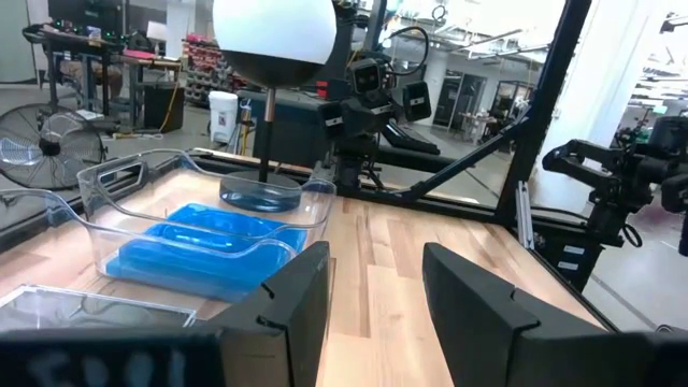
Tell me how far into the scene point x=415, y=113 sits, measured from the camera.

about 57.1 centimeters

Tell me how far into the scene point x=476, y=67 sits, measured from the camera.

about 393.8 centimeters

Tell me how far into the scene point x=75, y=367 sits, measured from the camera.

about 3.5 centimeters

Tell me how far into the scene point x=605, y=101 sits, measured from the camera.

about 298.8 centimeters

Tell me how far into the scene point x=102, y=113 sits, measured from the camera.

about 337.0 centimeters

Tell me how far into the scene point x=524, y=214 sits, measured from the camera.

about 65.8 centimeters

